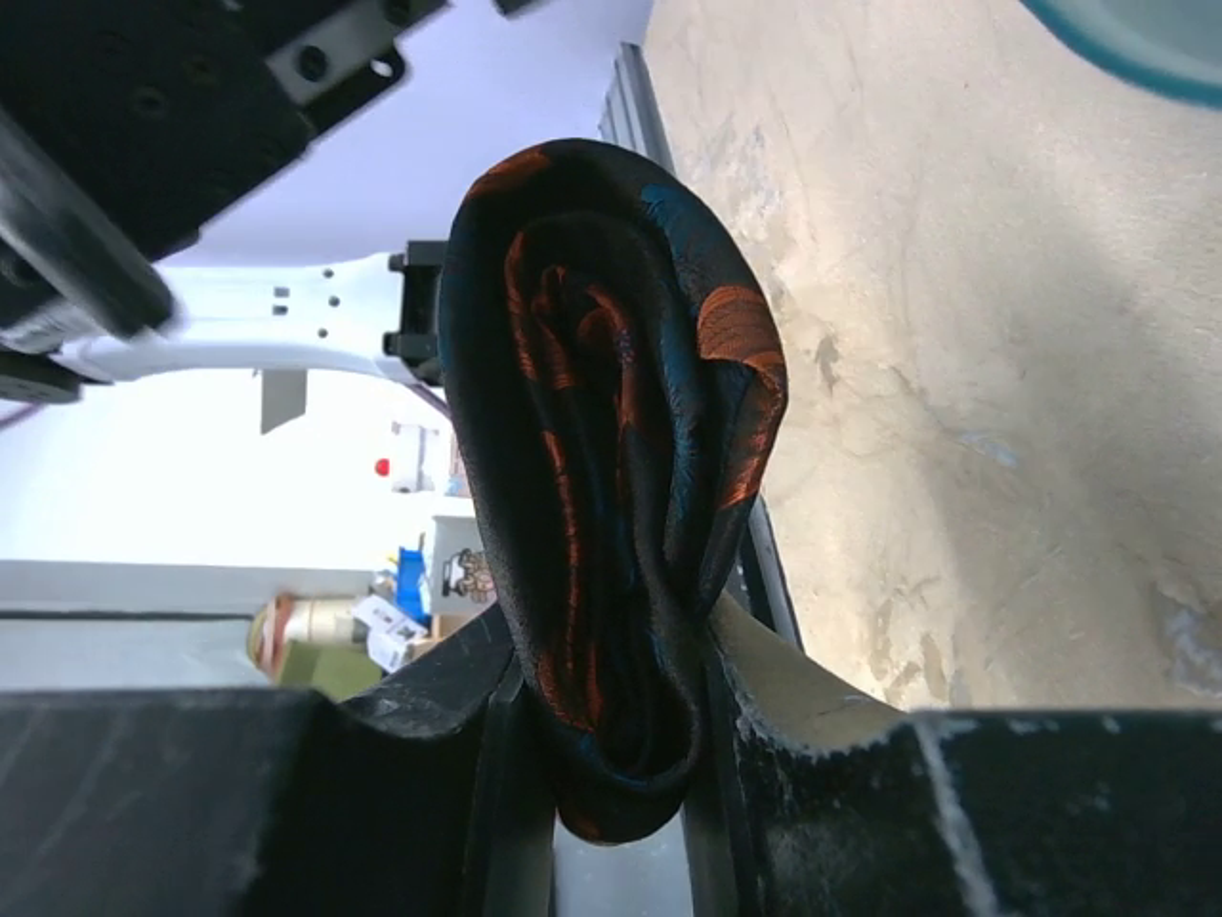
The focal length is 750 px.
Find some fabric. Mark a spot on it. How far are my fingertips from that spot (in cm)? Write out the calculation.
Where the fingertips would meet: at (619, 560), depth: about 14.9 cm
Fabric: at (613, 363), depth: about 11.0 cm
Ahead = object depth - fingertip depth = 11.0 - 14.9 = -3.9 cm
Right of the fingertips: about 0.0 cm
Down from the fingertips: about -3.3 cm
Distance = sqrt(ahead^2 + right^2 + down^2) = sqrt((-3.9)^2 + 0.0^2 + (-3.3)^2) = 5.1 cm
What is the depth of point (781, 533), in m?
0.310
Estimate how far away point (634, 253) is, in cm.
11.1
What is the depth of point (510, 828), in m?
0.076
